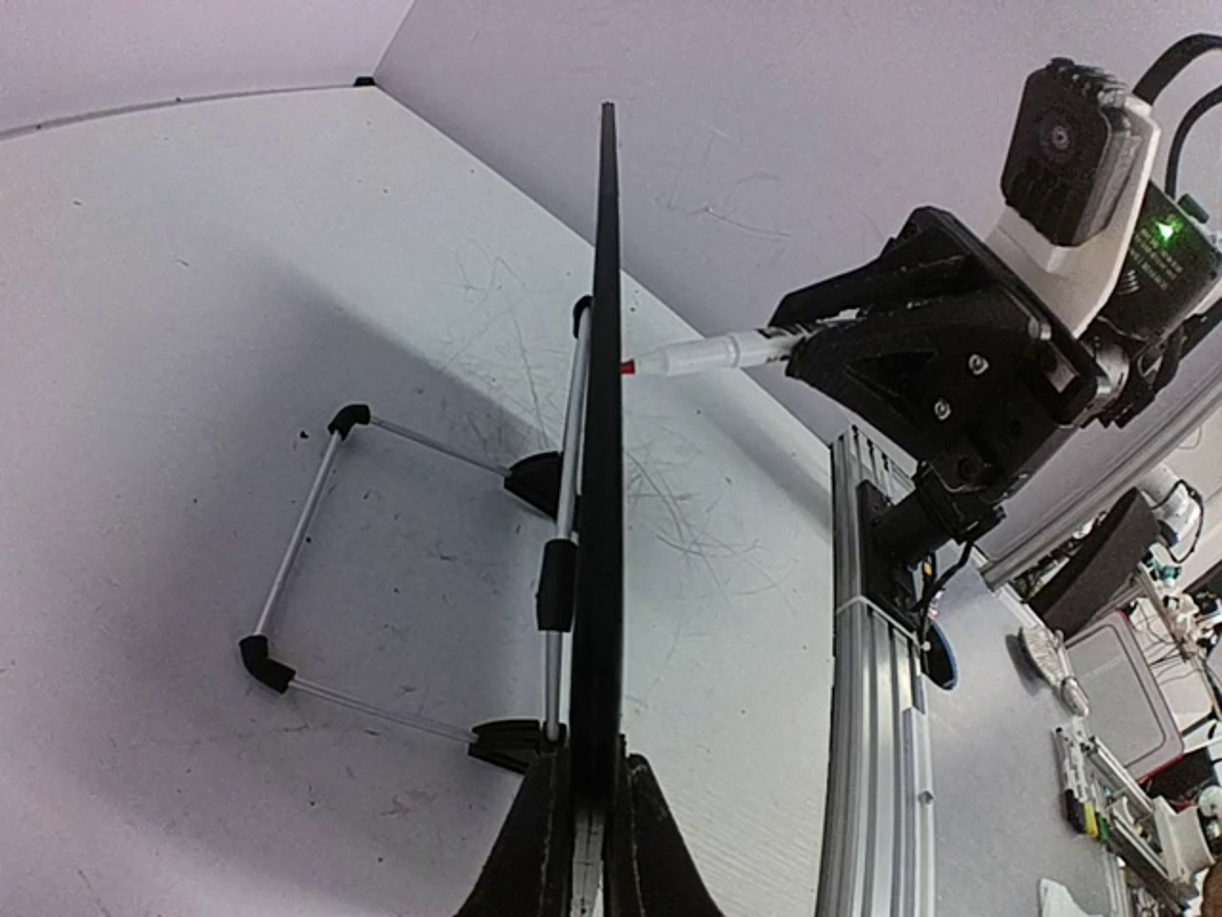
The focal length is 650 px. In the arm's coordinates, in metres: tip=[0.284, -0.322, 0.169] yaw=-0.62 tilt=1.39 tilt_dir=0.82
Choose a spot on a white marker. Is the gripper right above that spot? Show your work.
White marker: at (766, 344)
Where the gripper would land: (340, 901)
Error right in the image ≈ 0.033 m
Error up in the image ≈ 0.114 m
Image right, in the arm's axes = (cos(yaw), sin(yaw)) = (cos(-0.62), sin(-0.62)) = (0.814, -0.581)
Image up, in the arm's axes = (-sin(yaw), cos(yaw)) = (0.581, 0.814)
Move = error right × image right + error up × image up = 0.033 × (0.814, -0.581) + 0.114 × (0.581, 0.814) = (0.093, 0.074) m
Goal = tip + move = (0.284, -0.322) + (0.093, 0.074) = (0.377, -0.248) m
Distance to move = √(0.093² + 0.074²) = 0.119 m
Lined up (within 0.02 m)? 0.119 ≥ 0.02, so no
